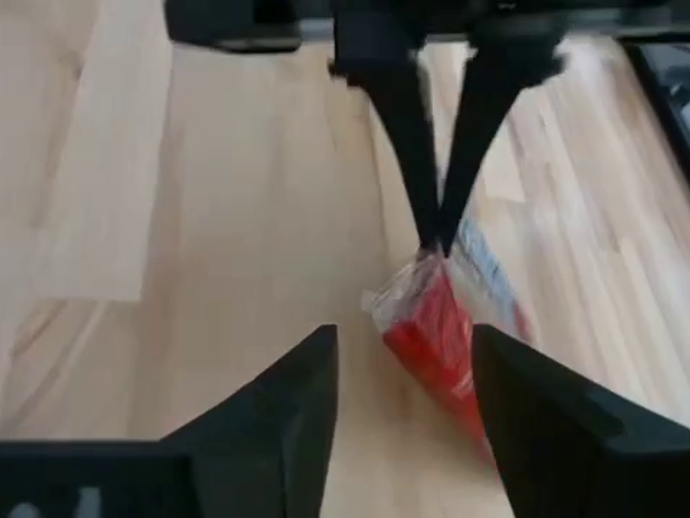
For this photo, is the spot at (597, 81) or the spot at (232, 363) closer to the camera?
The spot at (232, 363)

the camera and the spot at (167, 151) less than 200 millimeters apart?
Nope

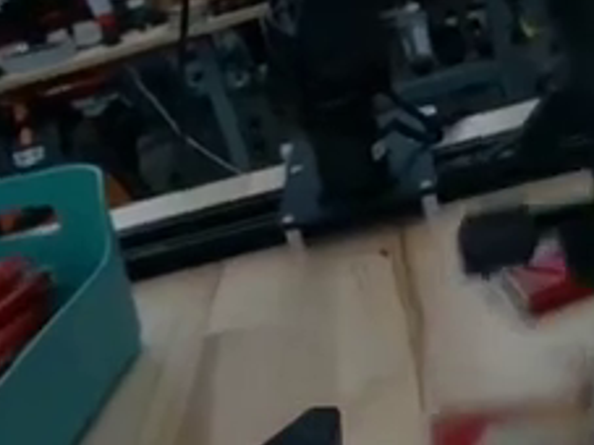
For this photo, is the spot at (100, 391) or the spot at (584, 349) closer to the camera?
The spot at (584, 349)

the camera and the spot at (338, 320) less than 760 millimeters apart?
Yep

